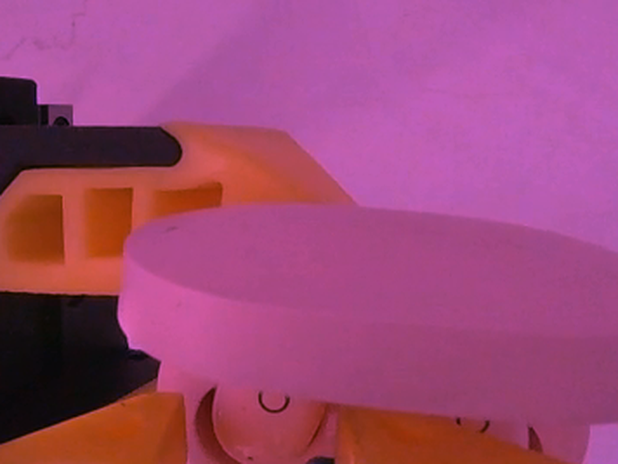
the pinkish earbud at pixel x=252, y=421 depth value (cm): 9
